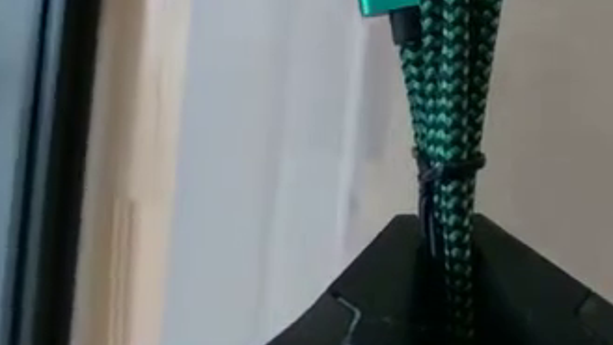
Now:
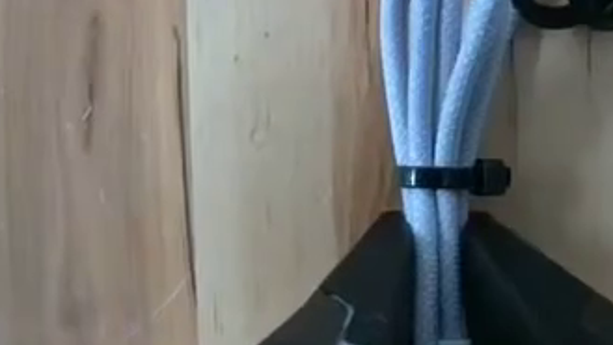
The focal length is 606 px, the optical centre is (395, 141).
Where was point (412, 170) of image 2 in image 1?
moved
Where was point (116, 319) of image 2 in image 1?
out of view
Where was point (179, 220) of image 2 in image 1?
out of view
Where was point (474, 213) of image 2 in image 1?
on the gripper
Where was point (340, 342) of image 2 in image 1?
on the gripper
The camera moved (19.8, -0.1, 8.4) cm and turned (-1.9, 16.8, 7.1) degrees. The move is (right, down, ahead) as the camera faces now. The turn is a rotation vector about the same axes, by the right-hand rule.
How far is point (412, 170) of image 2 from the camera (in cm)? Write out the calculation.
Same point in image 1: it moved, so can't triangulate
Estimated depth ≈ 9.2 cm
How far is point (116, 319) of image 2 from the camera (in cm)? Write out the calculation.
Same point in image 1: out of view, so can't triangulate
Estimated depth ≈ 11.4 cm
